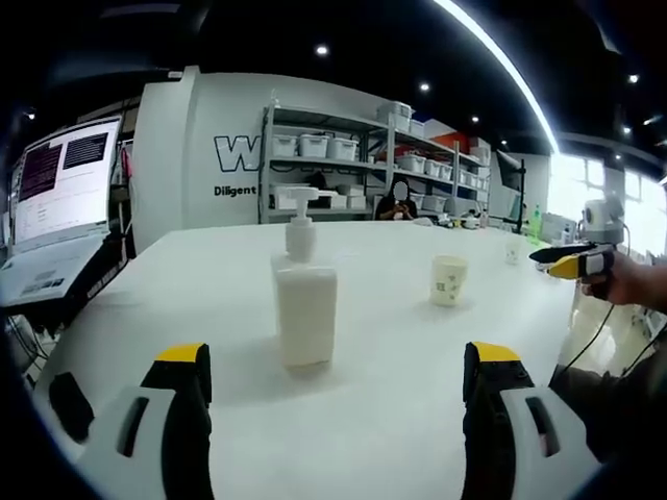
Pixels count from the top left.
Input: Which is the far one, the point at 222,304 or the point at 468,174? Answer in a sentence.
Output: The point at 468,174 lies farther out.
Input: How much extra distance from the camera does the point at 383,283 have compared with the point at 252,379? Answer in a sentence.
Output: The point at 383,283 is farther by 0.9ft.
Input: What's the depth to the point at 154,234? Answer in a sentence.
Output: The point at 154,234 sits about 6.6ft away.
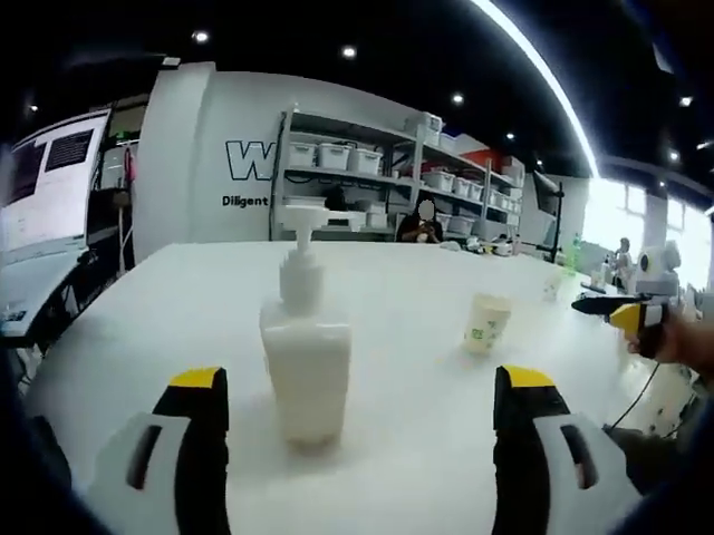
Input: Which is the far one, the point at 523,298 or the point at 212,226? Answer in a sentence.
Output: The point at 212,226 lies farther out.
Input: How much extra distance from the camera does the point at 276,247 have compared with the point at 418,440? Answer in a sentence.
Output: The point at 276,247 is farther by 2.5ft.
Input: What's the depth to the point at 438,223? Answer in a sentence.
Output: The point at 438,223 sits about 8.5ft away.
